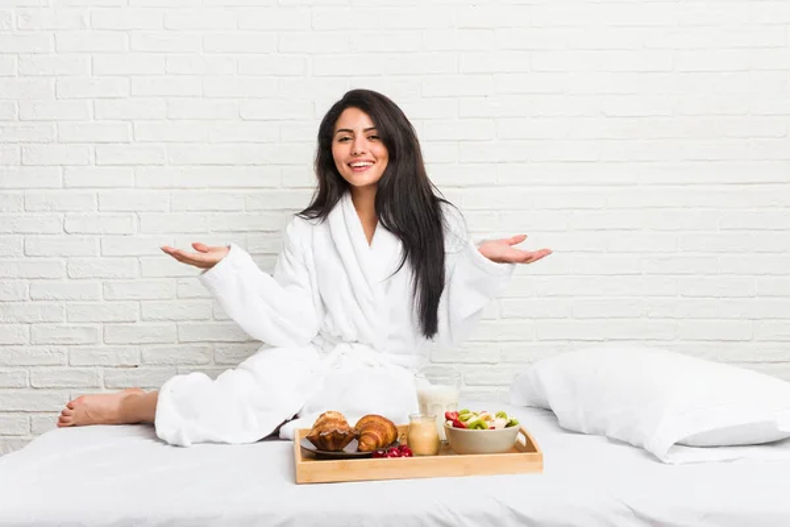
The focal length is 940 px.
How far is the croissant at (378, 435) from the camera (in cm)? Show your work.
Endpoints: (354, 431), (398, 431)
True span ~ 9.4 cm
Span in the image = 398 - 354 = 44 px
Depth = focal length * true span / span in the image = 940 * 9.4 / 44 = 200.8 cm
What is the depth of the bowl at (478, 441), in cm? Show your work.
Endpoints: (447, 439), (517, 439)
True span ~ 15.1 cm
Span in the image = 517 - 447 = 70 px
Depth = focal length * true span / span in the image = 940 * 15.1 / 70 = 202.8 cm
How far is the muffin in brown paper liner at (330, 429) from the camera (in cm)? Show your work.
Endpoints: (315, 447), (346, 418)
True span ~ 9.1 cm
Span in the image = sqrt((346 - 315)**2 + (447 - 418)**2) = 42 px
Depth = focal length * true span / span in the image = 940 * 9.1 / 42 = 203.7 cm
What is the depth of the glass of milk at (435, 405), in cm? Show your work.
Endpoints: (443, 368), (443, 441)
True span ~ 17.1 cm
Span in the image = 441 - 368 = 73 px
Depth = focal length * true span / span in the image = 940 * 17.1 / 73 = 220.2 cm
